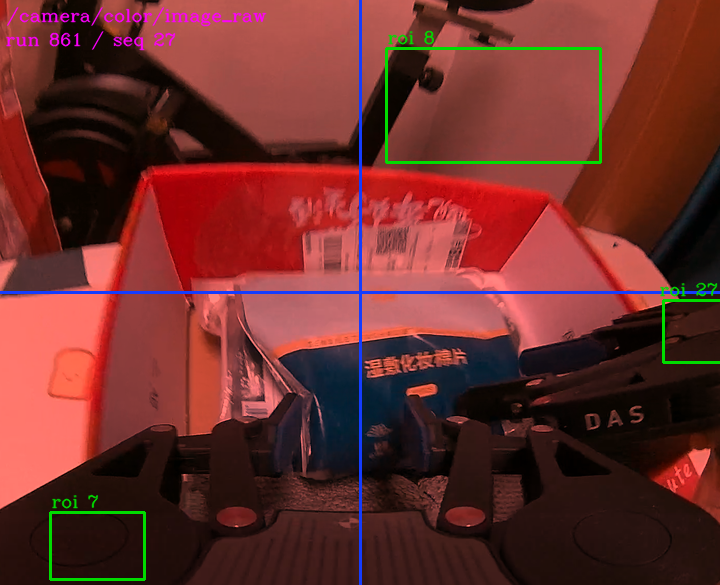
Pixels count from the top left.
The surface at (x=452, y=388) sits 19.0 cm from the camera.
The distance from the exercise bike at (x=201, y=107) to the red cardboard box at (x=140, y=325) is 56.2 cm.
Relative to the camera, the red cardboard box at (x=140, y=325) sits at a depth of 16.8 cm.
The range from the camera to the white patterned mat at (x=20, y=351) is 22.6 cm.
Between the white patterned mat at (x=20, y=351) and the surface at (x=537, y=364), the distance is 38.3 cm.
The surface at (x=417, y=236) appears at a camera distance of 28.8 cm.
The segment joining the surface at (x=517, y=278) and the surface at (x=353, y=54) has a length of 77.1 cm.
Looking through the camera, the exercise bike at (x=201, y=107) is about 58.3 cm away.
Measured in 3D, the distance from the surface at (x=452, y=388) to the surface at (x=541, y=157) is 64.6 cm.
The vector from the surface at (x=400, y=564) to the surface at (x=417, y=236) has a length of 25.7 cm.
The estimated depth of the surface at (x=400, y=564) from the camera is 4.8 cm.
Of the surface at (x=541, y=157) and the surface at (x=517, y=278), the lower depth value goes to the surface at (x=517, y=278).
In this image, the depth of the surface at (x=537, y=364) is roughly 20.5 cm.
